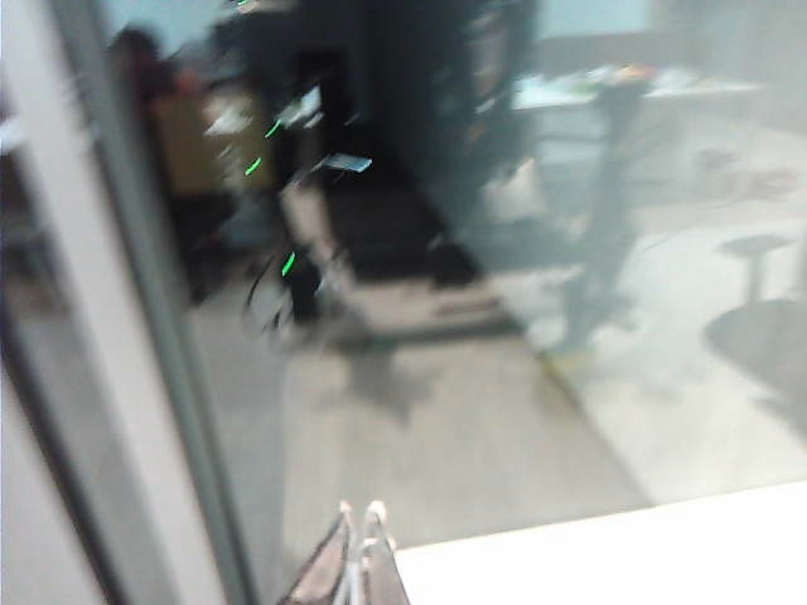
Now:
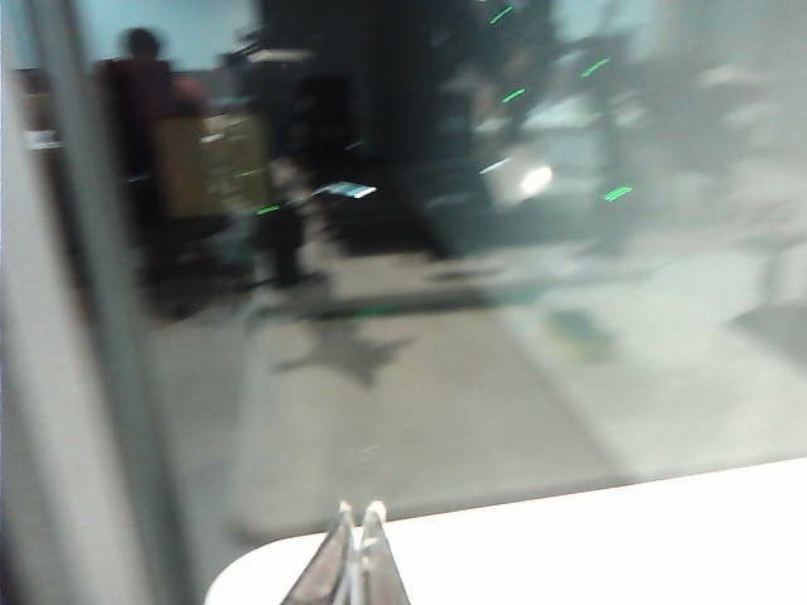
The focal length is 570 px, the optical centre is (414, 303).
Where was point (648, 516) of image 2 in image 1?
[618, 550]
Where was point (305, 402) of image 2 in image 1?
[338, 444]
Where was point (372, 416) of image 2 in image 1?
[395, 457]
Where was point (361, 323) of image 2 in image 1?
[380, 357]
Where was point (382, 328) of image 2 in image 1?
[399, 362]
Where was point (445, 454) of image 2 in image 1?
[457, 494]
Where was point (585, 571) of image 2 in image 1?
[566, 601]
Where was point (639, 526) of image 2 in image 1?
[610, 560]
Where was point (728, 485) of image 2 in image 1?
[684, 521]
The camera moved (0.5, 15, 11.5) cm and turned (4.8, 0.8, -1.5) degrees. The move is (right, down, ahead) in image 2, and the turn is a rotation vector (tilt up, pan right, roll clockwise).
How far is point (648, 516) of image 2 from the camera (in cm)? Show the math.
Same point in image 1: (618, 550)
Lens distortion: small
Without the rotation = (618, 550) rotated by (-4.8, -0.8, 1.5) degrees = (610, 613)
Shift in y = 613 - 516 = 97 px
Pixels from centre = 613 - 303 = 310 px
Depth = (focal length * move down - pixels from centre * move ahead) / shift = (570 * 15 - 310 * 11.5) / 97 = (8550 - 3565) / 97 = 4985 / 97 = 51.4 cm
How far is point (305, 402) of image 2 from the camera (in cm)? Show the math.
Same point in image 1: (338, 444)
Lens distortion: small
Without the rotation = (338, 444) rotated by (-4.8, -0.8, 1.5) degrees = (323, 494)
Shift in y = 494 - 402 = 92 px
Pixels from centre = 494 - 303 = 191 px
Depth = (focal length * move down - pixels from centre * move ahead) / shift = (570 * 15 - 191 * 11.5) / 92 = (8550 - 2196.5) / 92 = 6353.5 / 92 = 69.1 cm
